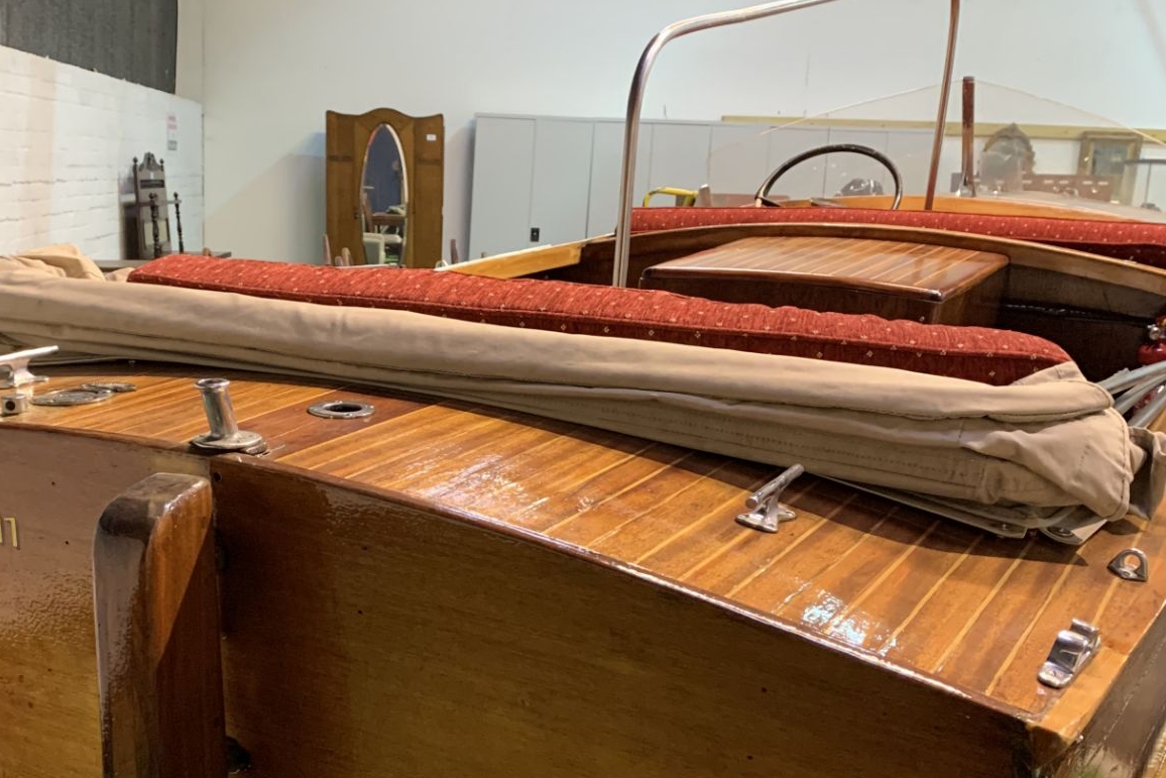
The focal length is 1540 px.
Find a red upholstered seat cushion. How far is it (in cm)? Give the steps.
Position in the image: (626, 315)
Edges: (138, 268), (1060, 361)
Size in pixels = sqrt((1060 - 138)^2 + (361 - 268)^2) = 927 px
True size ≈ 130.1 cm
Distance from the camera = focal length * true size / size in pixels = 1540 * 130.1 / 927 = 216.1 cm
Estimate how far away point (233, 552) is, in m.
1.832
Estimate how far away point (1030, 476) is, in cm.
183.9
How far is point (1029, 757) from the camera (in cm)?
158.6
